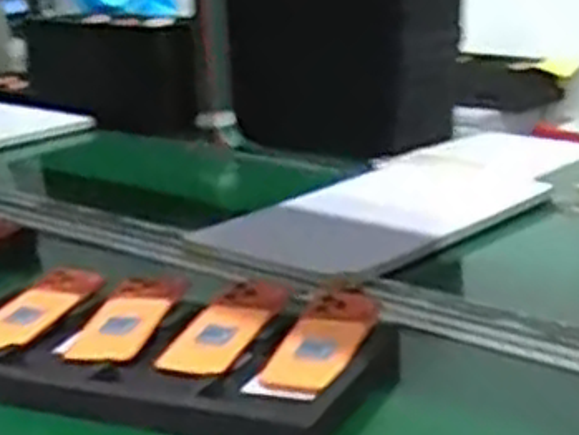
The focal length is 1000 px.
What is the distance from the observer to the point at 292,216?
1441mm

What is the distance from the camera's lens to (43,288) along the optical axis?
45.67 inches

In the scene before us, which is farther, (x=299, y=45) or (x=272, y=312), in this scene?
(x=299, y=45)

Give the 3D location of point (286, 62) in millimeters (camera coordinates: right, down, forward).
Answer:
(-5, -284, 1859)

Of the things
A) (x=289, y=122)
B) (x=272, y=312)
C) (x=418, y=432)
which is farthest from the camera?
(x=289, y=122)

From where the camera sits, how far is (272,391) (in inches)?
36.54

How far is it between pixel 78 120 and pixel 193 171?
0.289 metres

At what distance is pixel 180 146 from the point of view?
6.632 feet

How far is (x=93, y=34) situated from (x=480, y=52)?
1.151 metres

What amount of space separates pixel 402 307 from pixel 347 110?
854 mm

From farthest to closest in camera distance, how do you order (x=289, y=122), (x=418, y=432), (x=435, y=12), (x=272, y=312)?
(x=289, y=122), (x=435, y=12), (x=272, y=312), (x=418, y=432)

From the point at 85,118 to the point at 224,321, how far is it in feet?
3.916

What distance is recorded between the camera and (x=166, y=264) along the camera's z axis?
4.309 feet

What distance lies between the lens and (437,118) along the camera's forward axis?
6.748 feet

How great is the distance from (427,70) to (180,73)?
527 mm

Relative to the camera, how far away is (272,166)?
1960mm

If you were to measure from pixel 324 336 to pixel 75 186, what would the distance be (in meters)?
1.193

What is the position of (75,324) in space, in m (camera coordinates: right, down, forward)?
(-0.225, 0.114, 1.089)

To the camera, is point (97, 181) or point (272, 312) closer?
point (272, 312)

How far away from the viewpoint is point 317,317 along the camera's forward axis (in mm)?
1015

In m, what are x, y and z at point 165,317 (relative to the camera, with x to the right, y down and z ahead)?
(-0.130, 0.106, 1.074)

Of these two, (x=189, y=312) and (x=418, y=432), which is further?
(x=189, y=312)

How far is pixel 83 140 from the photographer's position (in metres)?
2.109
